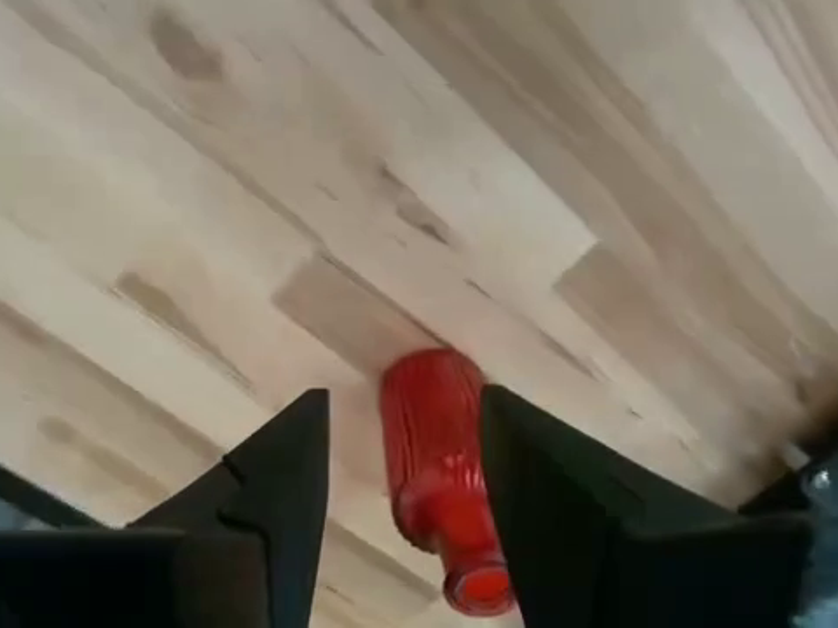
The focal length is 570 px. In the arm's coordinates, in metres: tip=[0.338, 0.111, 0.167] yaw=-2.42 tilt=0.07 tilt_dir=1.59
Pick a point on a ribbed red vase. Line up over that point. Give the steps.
Ribbed red vase: at (435, 381)
Going straight down, the gripper lands at: (391, 205)
Error right in the picture ~ 0.023 m
Error up in the picture ~ -0.079 m
Picture right, in the arm's axes = (cos(yaw), sin(yaw)) = (cos(-2.42), sin(-2.42)) = (-0.751, -0.661)
Picture up, in the arm's axes = (-sin(yaw), cos(yaw)) = (0.661, -0.751)
Move = error right * picture right + error up * picture up = 0.023 * (-0.751, -0.661) + (-0.079) * (0.661, -0.751) = (-0.069, 0.044) m
New position = tip + move = (0.338, 0.111) + (-0.069, 0.044) = (0.269, 0.155) m
Length of the move = sqrt((-0.069)**2 + 0.044**2) = 0.082 m
Lined up already (within 0.02 m)? 0.082 >= 0.02, so no
